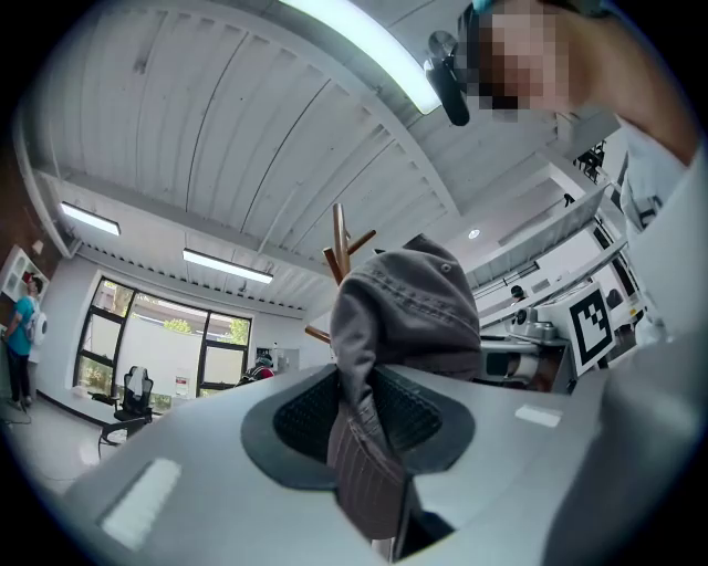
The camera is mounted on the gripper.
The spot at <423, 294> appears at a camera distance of 0.11 meters.
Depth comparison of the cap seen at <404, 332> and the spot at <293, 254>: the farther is the spot at <293, 254>.
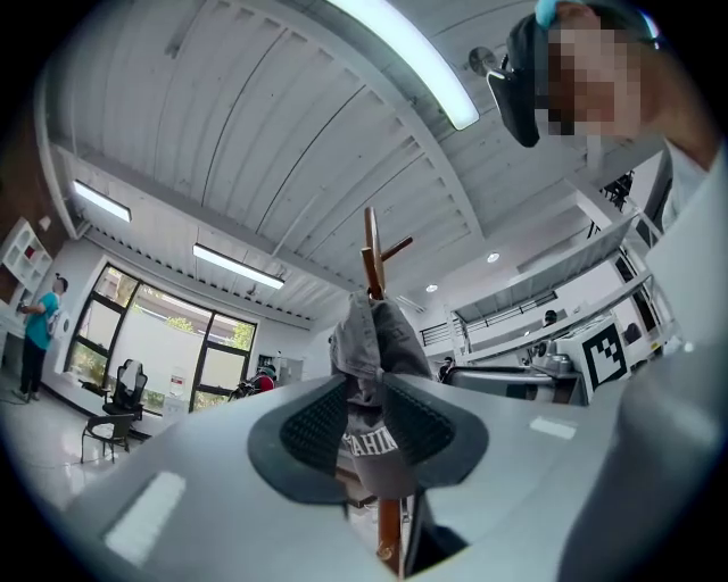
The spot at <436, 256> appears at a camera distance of 2.32 meters.
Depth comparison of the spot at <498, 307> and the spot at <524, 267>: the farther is the spot at <524, 267>.
